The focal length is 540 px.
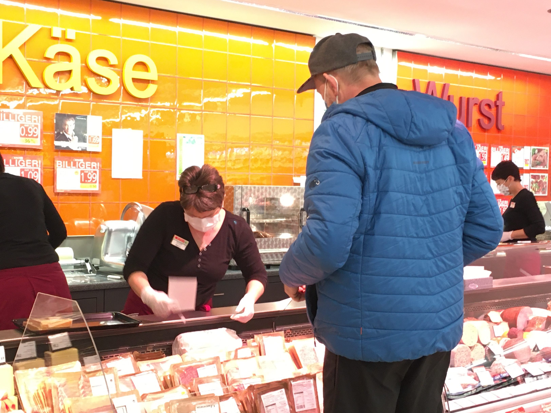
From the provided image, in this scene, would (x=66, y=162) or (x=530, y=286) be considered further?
(x=66, y=162)

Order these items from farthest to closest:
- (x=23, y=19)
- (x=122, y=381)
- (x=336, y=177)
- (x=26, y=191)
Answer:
1. (x=23, y=19)
2. (x=26, y=191)
3. (x=122, y=381)
4. (x=336, y=177)

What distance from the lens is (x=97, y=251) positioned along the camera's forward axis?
436 centimetres

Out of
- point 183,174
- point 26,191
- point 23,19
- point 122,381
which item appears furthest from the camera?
point 23,19

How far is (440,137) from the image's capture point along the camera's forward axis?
136 centimetres

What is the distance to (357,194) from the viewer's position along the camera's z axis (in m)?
1.28

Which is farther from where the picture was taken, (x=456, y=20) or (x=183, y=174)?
(x=456, y=20)

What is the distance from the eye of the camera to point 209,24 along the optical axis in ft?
16.8

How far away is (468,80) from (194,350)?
601cm

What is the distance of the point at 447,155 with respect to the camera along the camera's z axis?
1412 millimetres

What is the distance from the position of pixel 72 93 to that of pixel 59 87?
124 mm

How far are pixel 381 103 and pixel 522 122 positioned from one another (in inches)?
267

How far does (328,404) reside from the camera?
1426mm

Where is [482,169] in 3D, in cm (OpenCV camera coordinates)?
(59, -10, 155)

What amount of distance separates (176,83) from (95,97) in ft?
2.47

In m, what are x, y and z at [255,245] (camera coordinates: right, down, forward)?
(-0.10, 0.20, 2.80)

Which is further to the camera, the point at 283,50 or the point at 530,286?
the point at 283,50

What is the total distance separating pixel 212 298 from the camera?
3.72 meters

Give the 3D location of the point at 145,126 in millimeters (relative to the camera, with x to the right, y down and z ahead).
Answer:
(-1162, -718, 4871)

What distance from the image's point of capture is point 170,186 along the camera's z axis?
5047 millimetres

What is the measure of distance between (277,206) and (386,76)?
7.86 ft

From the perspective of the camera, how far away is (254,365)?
2004 mm

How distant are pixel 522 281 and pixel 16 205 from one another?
2750 mm
